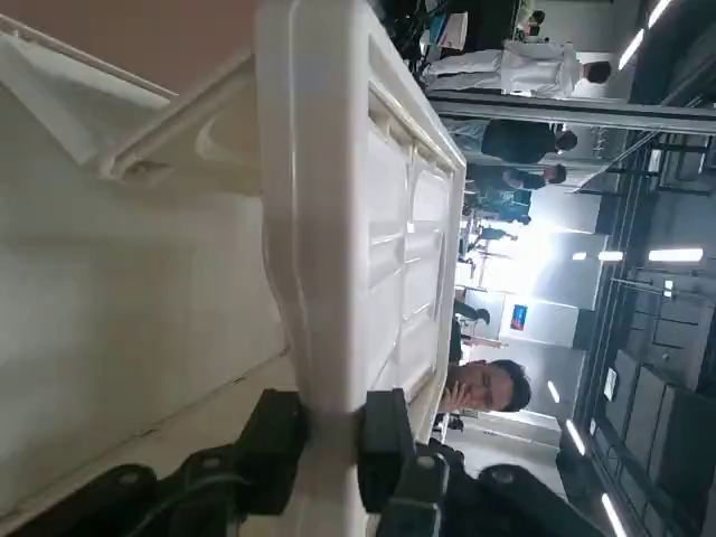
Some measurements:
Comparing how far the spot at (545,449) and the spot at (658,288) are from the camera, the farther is the spot at (545,449).
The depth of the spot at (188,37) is 0.33 meters.
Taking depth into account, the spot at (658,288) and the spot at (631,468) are 2.30 meters apart.
